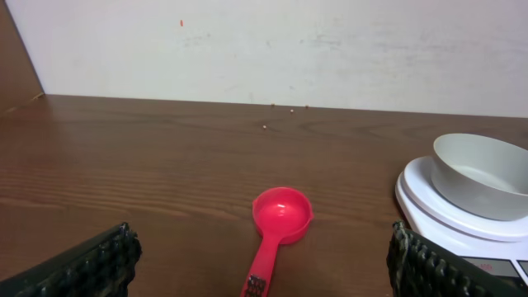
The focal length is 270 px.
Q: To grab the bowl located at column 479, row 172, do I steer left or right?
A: Right
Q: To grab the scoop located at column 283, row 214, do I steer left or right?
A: Right
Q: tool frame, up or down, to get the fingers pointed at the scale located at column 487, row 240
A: Down
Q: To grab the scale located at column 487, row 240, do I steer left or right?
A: Right
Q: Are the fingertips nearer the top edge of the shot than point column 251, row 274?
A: Yes
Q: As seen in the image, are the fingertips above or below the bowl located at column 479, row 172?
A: Below
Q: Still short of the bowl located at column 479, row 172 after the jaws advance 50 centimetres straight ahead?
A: No
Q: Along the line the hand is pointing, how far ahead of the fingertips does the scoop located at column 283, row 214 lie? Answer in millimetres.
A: 178 millimetres
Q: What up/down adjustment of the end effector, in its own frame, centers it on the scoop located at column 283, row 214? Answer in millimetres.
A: Down 136 millimetres
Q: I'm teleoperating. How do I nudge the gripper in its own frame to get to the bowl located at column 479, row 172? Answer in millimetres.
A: Right 272 millimetres / down 103 millimetres / forward 221 millimetres
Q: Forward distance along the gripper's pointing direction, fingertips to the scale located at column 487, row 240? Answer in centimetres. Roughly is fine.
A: 13 centimetres
